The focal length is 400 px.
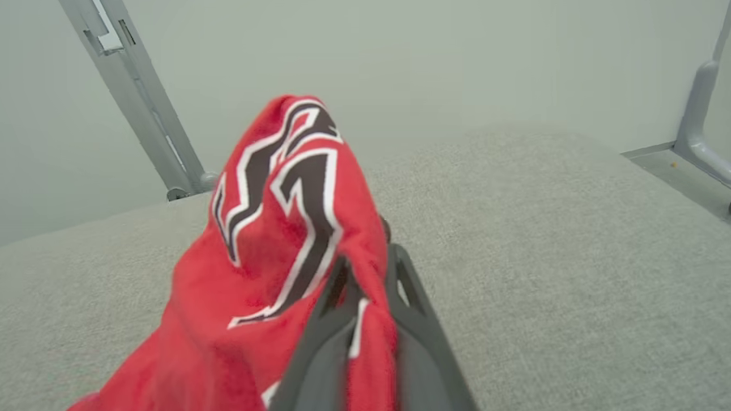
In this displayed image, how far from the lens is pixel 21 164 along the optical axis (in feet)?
1.982

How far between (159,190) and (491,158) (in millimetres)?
567

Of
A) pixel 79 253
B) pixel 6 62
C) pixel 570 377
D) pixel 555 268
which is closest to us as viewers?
pixel 570 377

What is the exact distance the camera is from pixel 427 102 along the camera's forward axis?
662mm

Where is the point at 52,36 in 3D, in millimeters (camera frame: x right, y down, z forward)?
(-419, -227, 522)

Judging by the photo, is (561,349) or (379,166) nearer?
(561,349)

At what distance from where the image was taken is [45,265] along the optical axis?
0.329m

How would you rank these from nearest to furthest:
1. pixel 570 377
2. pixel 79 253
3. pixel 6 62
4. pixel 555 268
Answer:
pixel 570 377
pixel 555 268
pixel 79 253
pixel 6 62

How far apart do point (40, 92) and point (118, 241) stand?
1.257 feet

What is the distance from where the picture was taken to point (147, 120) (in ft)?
1.999

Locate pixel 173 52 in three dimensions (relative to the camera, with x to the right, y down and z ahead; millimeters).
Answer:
(-272, -217, 565)

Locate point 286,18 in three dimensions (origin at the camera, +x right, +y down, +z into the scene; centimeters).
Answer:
(-11.0, -26.0, 56.1)

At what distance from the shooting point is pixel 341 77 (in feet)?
2.035

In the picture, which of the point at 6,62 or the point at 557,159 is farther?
the point at 6,62

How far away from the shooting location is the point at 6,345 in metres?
0.259

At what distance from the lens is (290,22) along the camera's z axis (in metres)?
0.566

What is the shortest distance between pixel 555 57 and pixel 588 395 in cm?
60.5

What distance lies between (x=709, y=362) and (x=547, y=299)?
0.079 meters

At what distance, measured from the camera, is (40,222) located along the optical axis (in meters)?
0.664

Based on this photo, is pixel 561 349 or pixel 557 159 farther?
pixel 557 159

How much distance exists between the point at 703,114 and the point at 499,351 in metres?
0.845

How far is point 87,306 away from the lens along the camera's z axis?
0.277 m

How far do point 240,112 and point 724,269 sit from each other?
603mm
